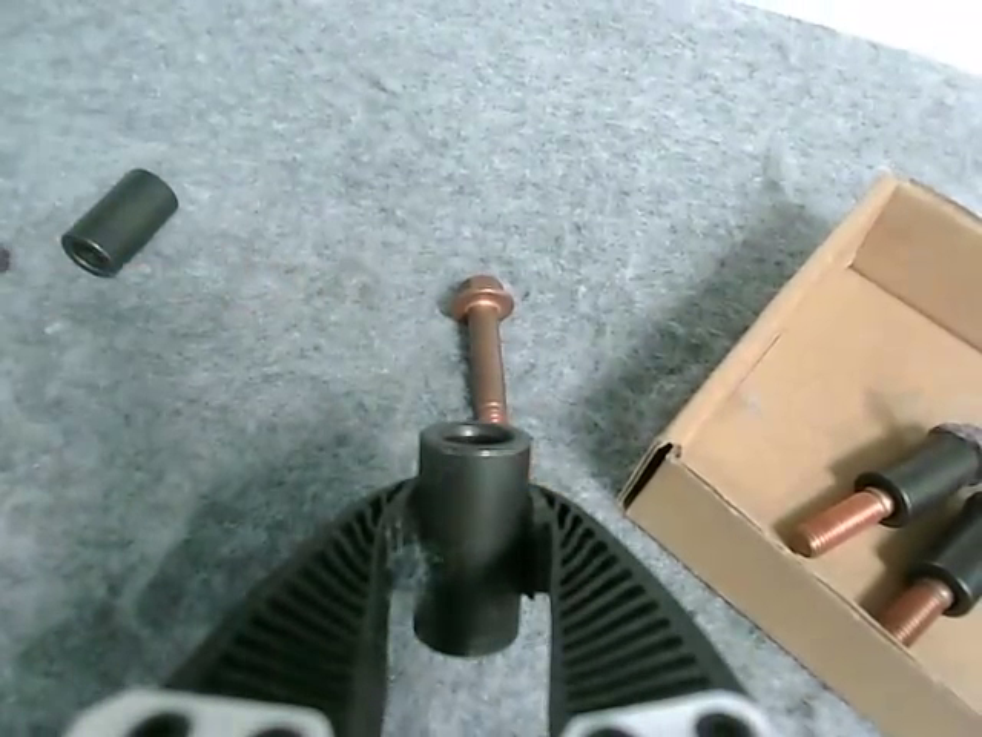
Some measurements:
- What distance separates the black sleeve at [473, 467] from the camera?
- 4.4 inches
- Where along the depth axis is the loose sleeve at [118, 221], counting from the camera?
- 8.2 inches
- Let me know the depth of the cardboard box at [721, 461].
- 8.2 inches
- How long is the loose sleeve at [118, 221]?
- 1.5 inches
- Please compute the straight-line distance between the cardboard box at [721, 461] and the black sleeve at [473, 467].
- 4.7 inches
